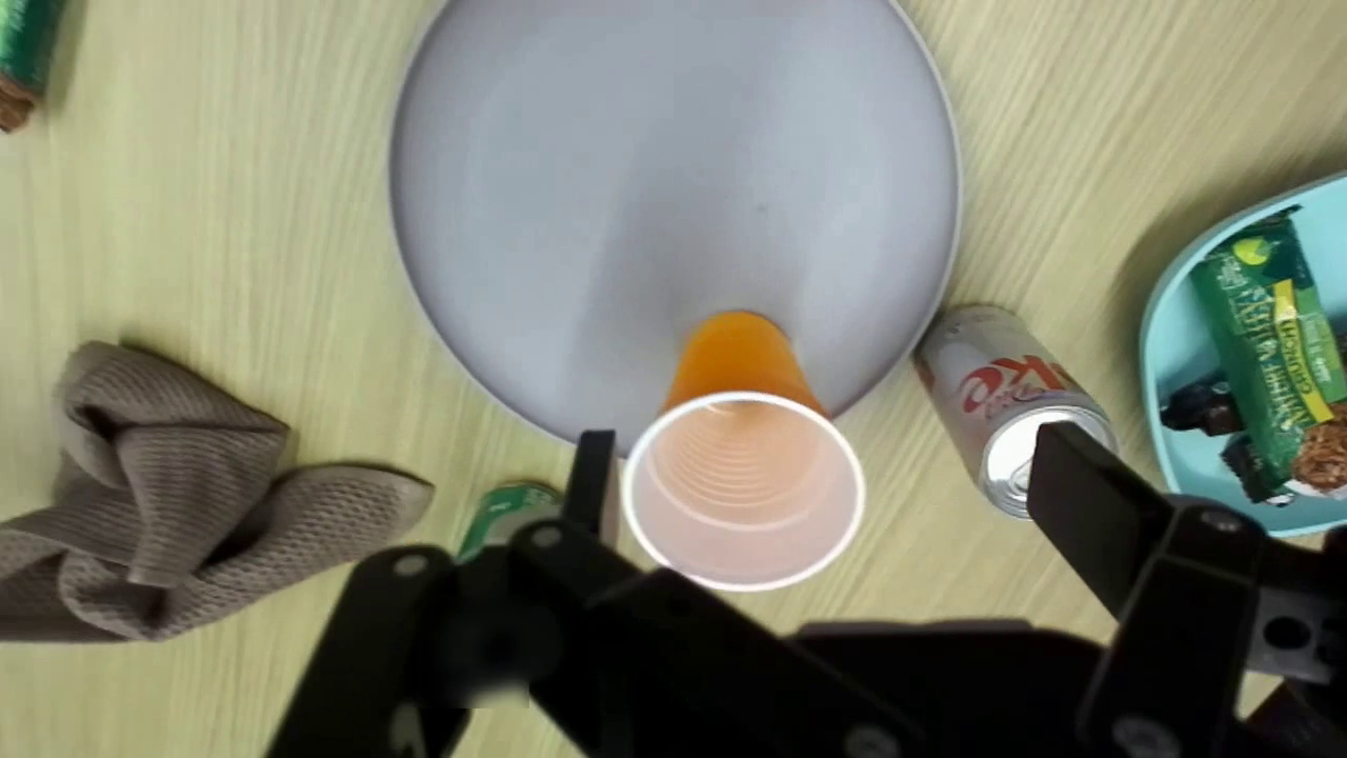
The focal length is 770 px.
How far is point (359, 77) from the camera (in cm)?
35.1
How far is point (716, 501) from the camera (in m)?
0.350
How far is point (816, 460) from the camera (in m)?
0.336
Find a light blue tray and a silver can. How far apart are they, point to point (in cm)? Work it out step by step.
Light blue tray: pixel (1175, 343), depth ≈ 38.4 cm
Silver can: pixel (1003, 391), depth ≈ 30.9 cm
Offset in the image plane ≈ 12.0 cm
Depth offset = 38.4 − 30.9 = 7.5 cm
Distance = √(offset in the image plane² + depth offset²) = √(12.0² + 7.5²) = 14.2 cm
